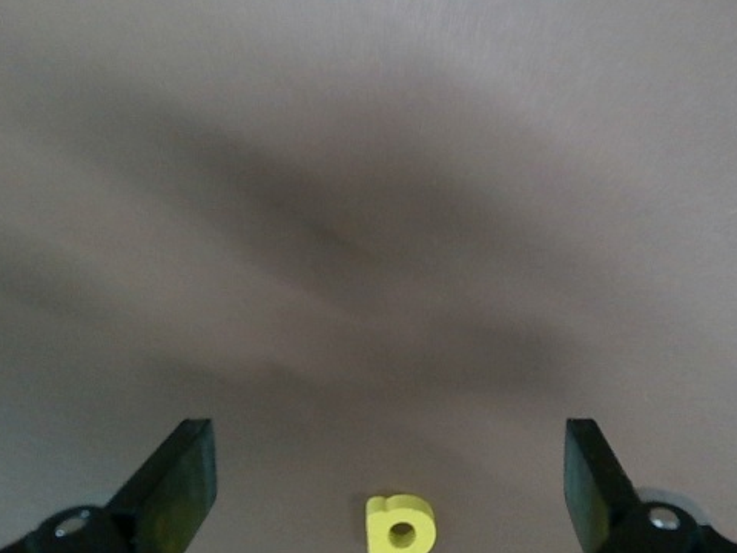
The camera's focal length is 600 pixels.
In the plane at right angles to the fingers, the tool must move to align with the small yellow letter by 0.0 centimetres right and 6.5 centimetres down.
To be level with the small yellow letter, the gripper must still advance 5.4 centimetres.
